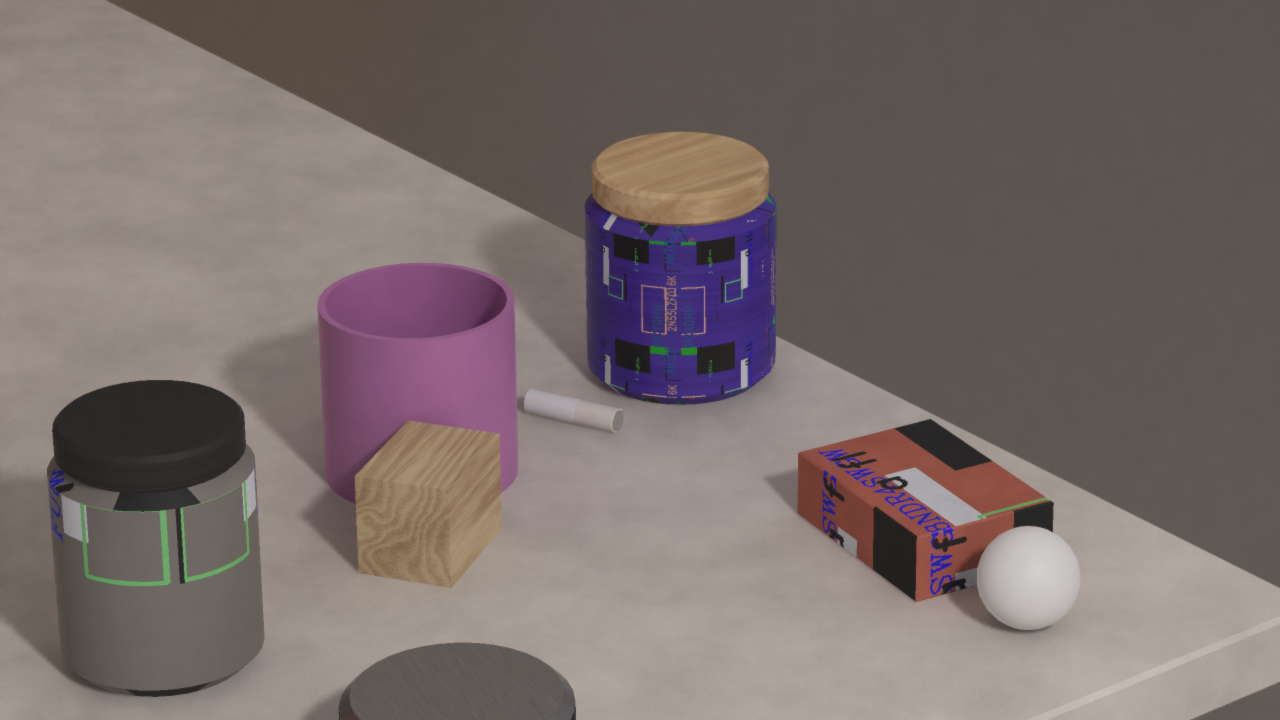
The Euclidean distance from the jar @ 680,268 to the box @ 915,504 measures 18 centimetres.
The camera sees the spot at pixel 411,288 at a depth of 176 centimetres.
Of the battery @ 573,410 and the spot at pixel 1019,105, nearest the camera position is the battery @ 573,410.
